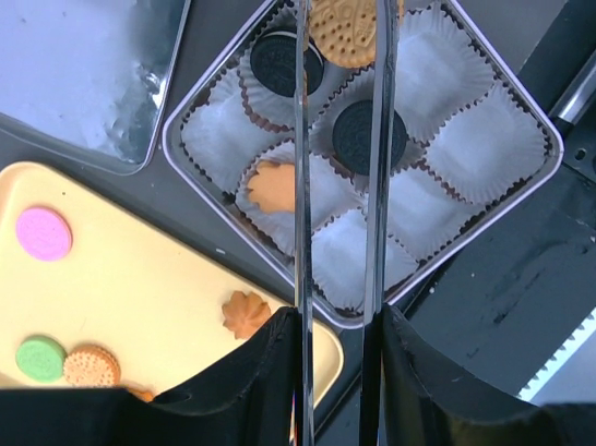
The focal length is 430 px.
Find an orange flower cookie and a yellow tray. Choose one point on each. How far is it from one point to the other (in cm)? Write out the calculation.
Orange flower cookie: at (246, 311), depth ≈ 34.4 cm
Yellow tray: at (129, 291), depth ≈ 35.5 cm
Gap across the image ≈ 10.2 cm
Depth gap = 35.5 - 34.4 = 1.1 cm
Total distance = √(gap across the image² + depth gap²) = √(10.2² + 1.1²) = 10.3 cm
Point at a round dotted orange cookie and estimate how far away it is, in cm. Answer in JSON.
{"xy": [343, 24], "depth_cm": 20.3}
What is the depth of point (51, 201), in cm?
33.3
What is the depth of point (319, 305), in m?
0.295
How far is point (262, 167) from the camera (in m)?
0.284
